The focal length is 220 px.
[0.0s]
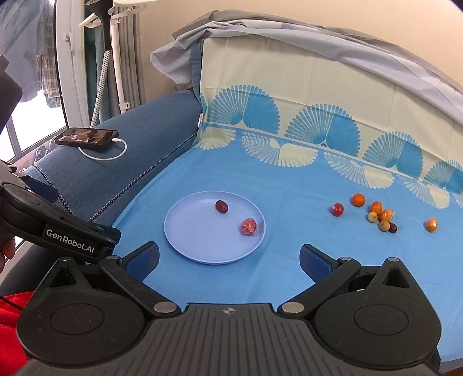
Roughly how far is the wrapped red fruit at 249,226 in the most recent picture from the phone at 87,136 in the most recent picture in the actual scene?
402 mm.
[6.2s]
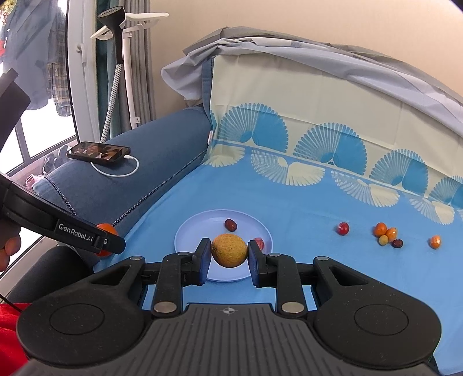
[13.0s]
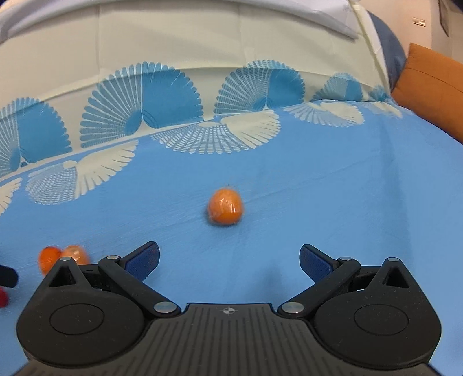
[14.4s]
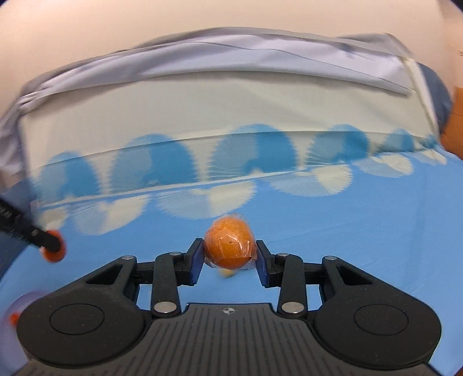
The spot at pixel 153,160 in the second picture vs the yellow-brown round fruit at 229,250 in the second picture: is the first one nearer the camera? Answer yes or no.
No.
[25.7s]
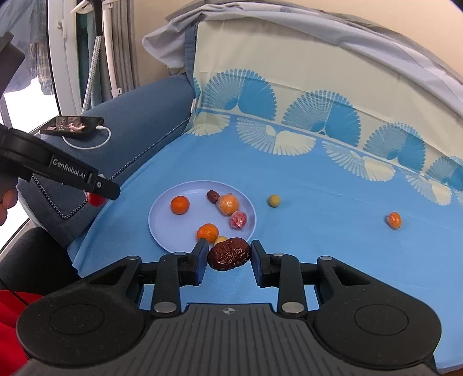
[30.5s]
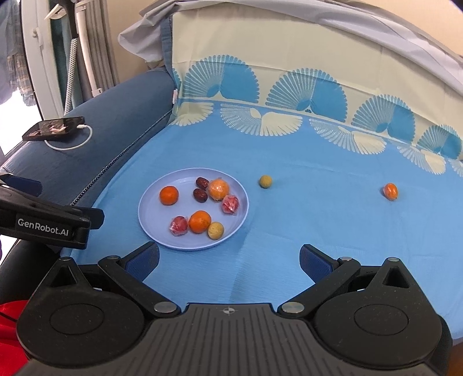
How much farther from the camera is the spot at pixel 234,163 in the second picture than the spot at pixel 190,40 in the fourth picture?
260 mm.
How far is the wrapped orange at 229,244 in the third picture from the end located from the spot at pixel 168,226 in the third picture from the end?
379 mm.
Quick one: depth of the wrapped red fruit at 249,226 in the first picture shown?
406 mm.
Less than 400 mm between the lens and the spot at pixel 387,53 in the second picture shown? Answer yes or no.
No.
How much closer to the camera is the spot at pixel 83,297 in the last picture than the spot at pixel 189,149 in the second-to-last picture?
549 mm.
